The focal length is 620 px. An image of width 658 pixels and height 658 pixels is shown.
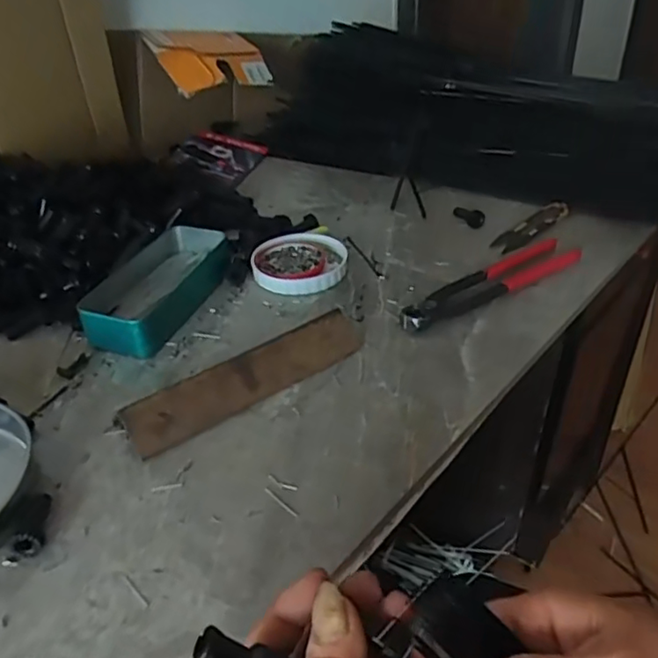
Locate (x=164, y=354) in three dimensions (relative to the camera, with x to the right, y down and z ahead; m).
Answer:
(-0.132, 0.020, 0.498)

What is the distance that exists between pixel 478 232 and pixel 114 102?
50.7 cm

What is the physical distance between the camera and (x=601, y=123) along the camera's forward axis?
777 mm

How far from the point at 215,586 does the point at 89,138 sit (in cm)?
70.8

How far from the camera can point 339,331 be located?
1.583 ft

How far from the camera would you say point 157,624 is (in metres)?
0.31

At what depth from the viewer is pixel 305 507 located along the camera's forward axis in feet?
1.21

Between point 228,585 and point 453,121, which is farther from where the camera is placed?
point 453,121

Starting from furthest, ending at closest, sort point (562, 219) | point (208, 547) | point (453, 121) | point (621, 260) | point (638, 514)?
1. point (638, 514)
2. point (453, 121)
3. point (562, 219)
4. point (621, 260)
5. point (208, 547)

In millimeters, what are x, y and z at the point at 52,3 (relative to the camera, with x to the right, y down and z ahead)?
(-316, -372, 705)

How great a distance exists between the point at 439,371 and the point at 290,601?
241 mm

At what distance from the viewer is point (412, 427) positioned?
416mm

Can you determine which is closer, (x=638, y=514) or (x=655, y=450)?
(x=638, y=514)

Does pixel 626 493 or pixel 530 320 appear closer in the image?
pixel 530 320

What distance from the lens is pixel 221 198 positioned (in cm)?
73.1

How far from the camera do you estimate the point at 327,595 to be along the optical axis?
25.1 cm

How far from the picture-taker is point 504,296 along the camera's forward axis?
0.53 m

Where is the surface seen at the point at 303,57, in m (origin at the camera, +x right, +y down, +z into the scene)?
(-0.040, -0.418, 0.950)

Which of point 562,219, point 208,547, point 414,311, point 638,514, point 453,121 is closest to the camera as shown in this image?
point 208,547

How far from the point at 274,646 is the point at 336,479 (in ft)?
0.45

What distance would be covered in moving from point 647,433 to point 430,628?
1489mm

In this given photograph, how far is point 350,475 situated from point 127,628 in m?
0.15

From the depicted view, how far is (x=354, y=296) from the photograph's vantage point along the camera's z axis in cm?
55.1
